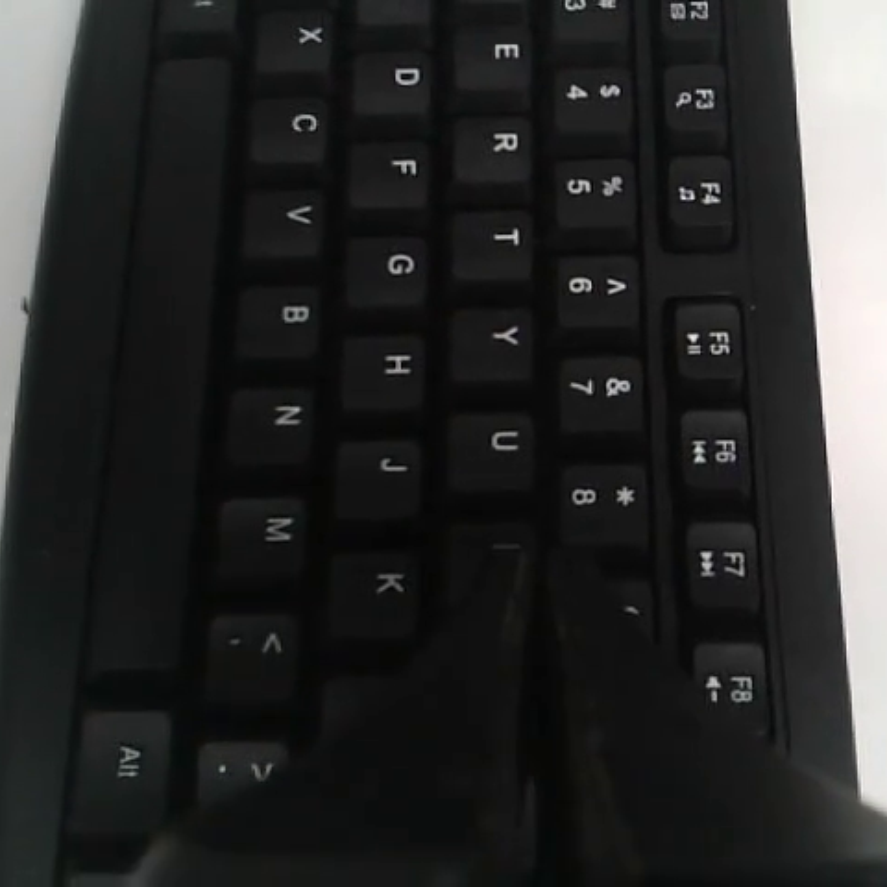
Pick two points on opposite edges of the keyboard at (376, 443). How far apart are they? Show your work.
Actual size ≈ 14.4 cm
Opposite edges: (15, 443), (823, 443)
Size in pixels = 823 − 15 = 808 px
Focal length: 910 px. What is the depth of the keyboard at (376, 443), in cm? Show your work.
Distance from the camera = focal length × actual size / size in pixels = 910 × 14.4 / 808 = 16.2 cm
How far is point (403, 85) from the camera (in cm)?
17.5
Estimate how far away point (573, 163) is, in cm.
16.9
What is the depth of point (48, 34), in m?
0.202
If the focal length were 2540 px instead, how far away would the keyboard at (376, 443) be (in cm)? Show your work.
Distance from the camera = focal length × actual size / size in pixels = 2540 × 14.4 / 808 = 45.3 cm
